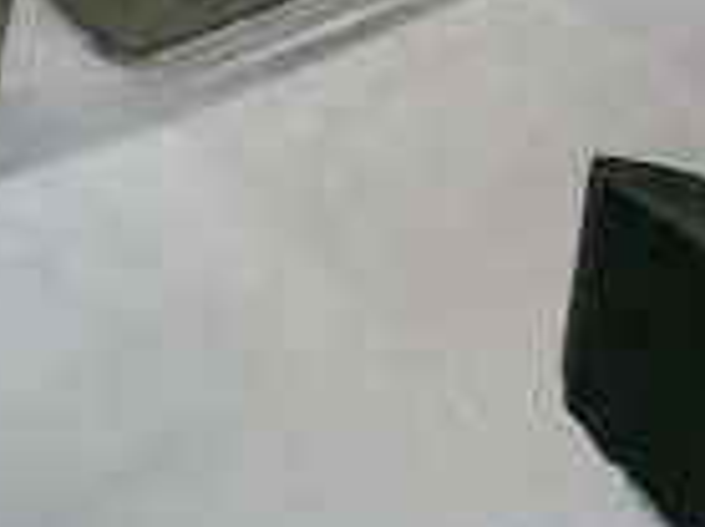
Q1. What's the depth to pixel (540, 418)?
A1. 26.2 cm.

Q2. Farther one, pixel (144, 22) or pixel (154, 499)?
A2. Pixel (144, 22).

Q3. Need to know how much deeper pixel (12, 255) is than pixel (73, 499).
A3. 3.4 cm.

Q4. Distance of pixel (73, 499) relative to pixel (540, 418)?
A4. 10.8 cm.

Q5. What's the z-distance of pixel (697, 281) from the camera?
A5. 9.0 cm.

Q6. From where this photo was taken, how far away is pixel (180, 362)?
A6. 23.6 cm.

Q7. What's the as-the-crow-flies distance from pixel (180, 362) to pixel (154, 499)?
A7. 3.4 cm.

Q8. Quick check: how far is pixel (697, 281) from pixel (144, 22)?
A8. 22.4 cm.

